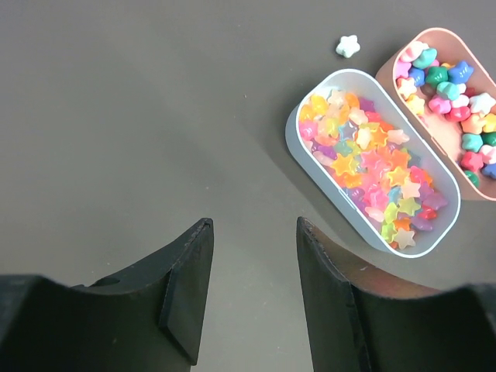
The distance separating the pink tray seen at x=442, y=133 from the fingertips is 30 cm.
